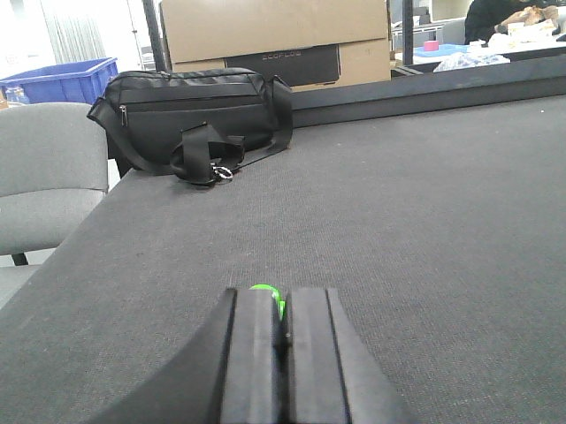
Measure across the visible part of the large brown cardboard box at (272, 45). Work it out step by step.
Actual span ≈ 45.0 cm
Edge pixels: (168, 45), (388, 45)
Span in the image = 388 - 168 = 220 px
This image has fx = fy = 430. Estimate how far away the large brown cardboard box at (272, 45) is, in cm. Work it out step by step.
Distance = focal length × actual span / span in the image = 430 × 45.0 / 220 = 88.0 cm
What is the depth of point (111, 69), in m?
1.611
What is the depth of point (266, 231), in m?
0.494
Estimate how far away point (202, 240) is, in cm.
49.6
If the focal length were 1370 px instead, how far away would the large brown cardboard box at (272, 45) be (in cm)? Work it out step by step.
Distance = focal length × actual span / span in the image = 1370 × 45.0 / 220 = 280.2 cm
